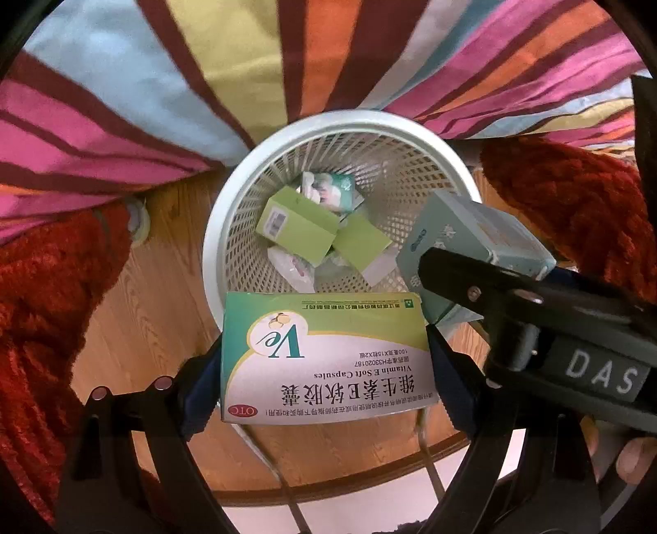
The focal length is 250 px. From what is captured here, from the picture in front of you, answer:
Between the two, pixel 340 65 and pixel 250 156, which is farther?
pixel 250 156

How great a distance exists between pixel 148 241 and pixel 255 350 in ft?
1.261

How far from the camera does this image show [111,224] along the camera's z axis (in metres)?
0.194

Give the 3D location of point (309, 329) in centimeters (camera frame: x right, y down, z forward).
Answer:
(-0.6, 2.3, 9.2)

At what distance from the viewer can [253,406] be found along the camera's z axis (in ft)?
0.251

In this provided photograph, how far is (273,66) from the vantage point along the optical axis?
74mm

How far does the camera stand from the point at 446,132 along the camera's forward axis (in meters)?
0.213

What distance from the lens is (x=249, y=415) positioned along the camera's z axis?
2.94 inches

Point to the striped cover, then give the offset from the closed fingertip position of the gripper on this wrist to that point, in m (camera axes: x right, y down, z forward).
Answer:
(173, 103), offset (-0.064, -0.103, -0.056)

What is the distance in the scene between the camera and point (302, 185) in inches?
12.36

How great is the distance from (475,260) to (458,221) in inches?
0.75

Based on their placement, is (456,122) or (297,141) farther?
(456,122)

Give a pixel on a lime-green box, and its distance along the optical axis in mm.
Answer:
(296, 228), 280 mm

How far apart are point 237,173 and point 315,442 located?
65.6 cm

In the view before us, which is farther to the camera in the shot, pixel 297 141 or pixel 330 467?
pixel 330 467

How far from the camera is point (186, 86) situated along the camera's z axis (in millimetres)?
67

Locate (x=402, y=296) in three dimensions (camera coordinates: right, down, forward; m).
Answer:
(0.032, 0.012, 0.105)

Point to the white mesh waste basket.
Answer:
(218, 230)

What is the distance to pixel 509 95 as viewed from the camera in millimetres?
102

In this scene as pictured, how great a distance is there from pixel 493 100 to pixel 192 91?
0.178 meters
